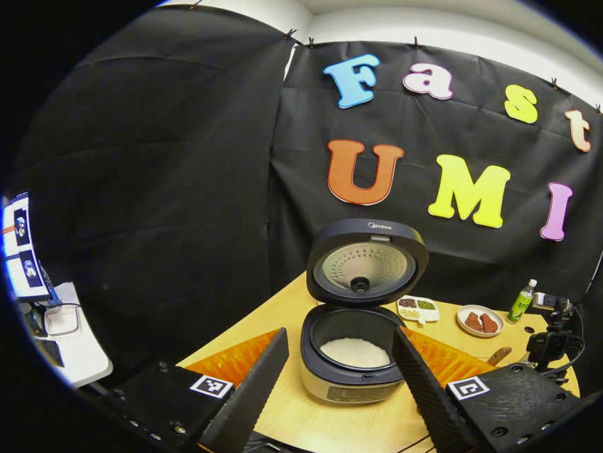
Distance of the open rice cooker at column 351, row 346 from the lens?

44.9 cm

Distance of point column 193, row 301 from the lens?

89.2 cm

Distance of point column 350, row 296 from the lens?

46.0 cm

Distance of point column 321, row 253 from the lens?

36.6 cm

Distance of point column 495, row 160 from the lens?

61.5 cm

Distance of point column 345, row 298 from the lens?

46.1 cm

